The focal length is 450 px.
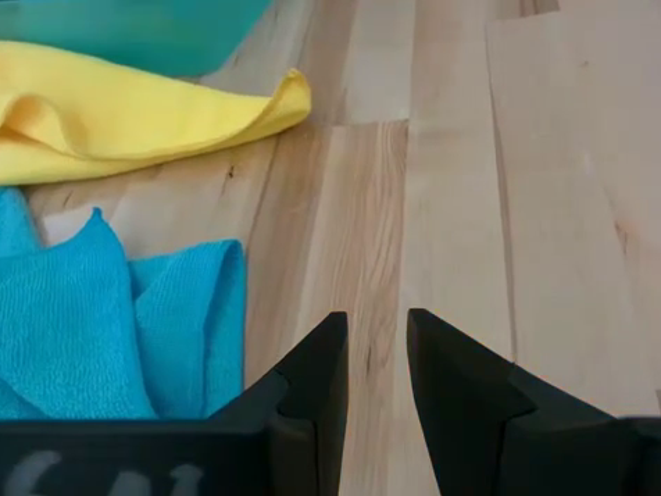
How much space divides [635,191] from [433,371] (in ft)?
0.526

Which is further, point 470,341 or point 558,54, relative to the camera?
point 558,54

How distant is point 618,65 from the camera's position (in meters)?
0.232

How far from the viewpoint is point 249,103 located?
26.8 centimetres

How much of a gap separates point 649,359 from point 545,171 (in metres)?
0.092

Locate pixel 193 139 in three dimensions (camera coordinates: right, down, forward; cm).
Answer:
(-8.1, -6.4, 26.6)

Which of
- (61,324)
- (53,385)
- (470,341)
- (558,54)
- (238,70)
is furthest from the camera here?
(238,70)

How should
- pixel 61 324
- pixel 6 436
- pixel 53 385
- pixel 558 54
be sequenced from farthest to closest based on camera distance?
1. pixel 558 54
2. pixel 61 324
3. pixel 53 385
4. pixel 6 436

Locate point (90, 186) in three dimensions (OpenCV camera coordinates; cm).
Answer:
(-15.7, -4.0, 29.4)

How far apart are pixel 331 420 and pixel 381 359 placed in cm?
11.2

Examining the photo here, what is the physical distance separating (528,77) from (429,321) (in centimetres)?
20.4

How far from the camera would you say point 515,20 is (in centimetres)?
27.5

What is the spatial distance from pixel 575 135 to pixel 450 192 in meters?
0.066

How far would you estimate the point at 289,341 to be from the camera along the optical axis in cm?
19.2

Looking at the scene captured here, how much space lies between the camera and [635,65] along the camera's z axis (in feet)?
0.749

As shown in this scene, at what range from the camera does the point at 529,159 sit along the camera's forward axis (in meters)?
0.213

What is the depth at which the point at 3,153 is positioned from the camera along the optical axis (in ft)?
1.021

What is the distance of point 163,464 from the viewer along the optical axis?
0.036 meters

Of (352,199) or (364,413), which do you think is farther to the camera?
(352,199)

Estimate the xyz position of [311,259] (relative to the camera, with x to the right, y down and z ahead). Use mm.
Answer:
(-9, 5, 214)

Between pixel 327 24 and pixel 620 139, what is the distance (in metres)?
0.217

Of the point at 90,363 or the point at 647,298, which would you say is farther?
the point at 90,363

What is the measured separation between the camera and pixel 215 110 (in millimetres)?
275
